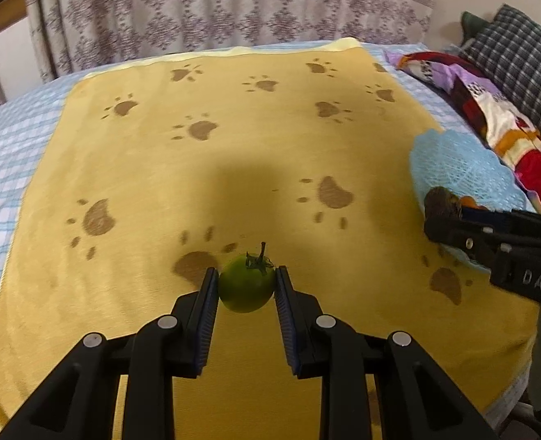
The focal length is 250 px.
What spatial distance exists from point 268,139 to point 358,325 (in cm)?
23.8

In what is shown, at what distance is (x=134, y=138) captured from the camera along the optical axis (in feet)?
0.945

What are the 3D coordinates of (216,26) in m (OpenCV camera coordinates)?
(-0.169, -0.660, 0.665)

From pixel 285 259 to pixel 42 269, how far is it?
0.245 meters

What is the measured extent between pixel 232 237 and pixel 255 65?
36.7 centimetres

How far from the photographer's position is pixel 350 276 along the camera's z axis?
218 millimetres

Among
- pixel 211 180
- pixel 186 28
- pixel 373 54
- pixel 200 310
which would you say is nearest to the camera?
pixel 200 310

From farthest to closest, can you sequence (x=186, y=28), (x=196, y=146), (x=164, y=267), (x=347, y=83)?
(x=186, y=28)
(x=347, y=83)
(x=196, y=146)
(x=164, y=267)

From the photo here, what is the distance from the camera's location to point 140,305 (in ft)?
0.595

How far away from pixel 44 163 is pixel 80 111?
0.123 meters

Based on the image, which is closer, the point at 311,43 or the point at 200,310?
the point at 200,310

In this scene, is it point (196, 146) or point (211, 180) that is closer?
point (211, 180)

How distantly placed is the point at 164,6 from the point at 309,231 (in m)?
0.849

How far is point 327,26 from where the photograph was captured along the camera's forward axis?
0.745m

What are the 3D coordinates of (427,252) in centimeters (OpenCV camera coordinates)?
(17.2, 3.6, 23.5)

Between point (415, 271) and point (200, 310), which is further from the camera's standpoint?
point (415, 271)

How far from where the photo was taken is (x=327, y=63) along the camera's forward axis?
44.9 cm

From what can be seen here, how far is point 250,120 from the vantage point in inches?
13.01

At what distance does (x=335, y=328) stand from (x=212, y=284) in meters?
0.052

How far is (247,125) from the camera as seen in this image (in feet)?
1.062

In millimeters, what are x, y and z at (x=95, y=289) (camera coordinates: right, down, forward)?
(-152, 64, 178)

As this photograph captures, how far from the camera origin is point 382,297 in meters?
0.206

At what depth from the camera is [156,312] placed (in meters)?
0.181
